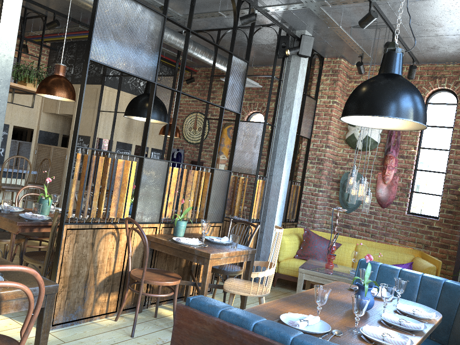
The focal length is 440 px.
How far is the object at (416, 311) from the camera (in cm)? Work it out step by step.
Edges: (396, 308), (436, 315)
Physical size ≈ 27.4 cm
Apparent size = √((436 - 396)² + (315 - 308)²) = 41 px
Distance from the camera = focal length × physical size / apparent size = 440 × 27.4 / 41 = 294.0 cm
